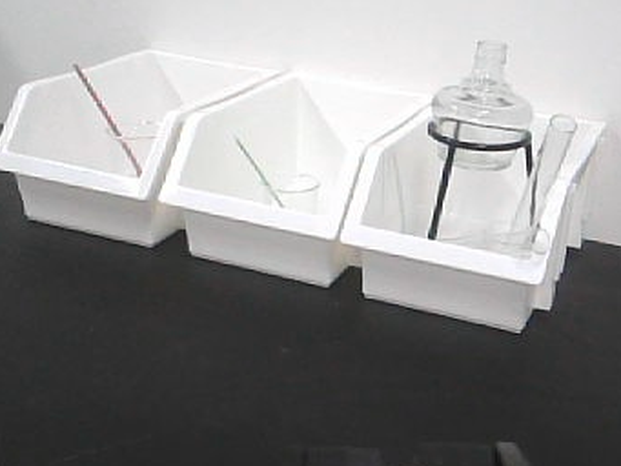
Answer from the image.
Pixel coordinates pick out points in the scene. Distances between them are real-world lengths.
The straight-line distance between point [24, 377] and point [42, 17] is 53.8 cm.
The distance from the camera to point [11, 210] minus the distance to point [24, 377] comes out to 25.7 cm.
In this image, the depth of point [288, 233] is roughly 69.3 cm.
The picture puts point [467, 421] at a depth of 54.8 cm.
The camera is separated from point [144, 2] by 94.6 cm.
